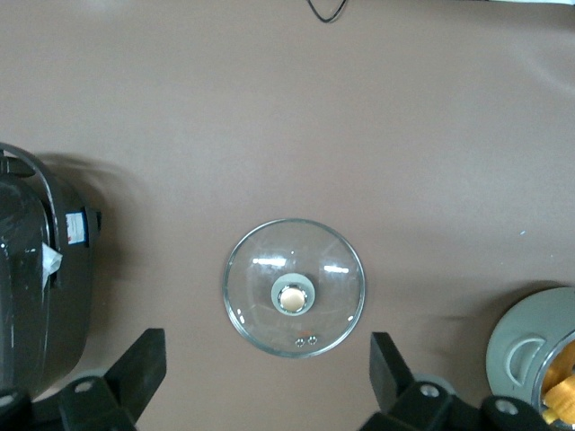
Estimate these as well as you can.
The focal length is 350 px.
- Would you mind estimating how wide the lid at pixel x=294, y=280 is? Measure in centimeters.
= 23.9
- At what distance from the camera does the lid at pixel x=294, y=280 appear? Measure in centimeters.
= 55.4
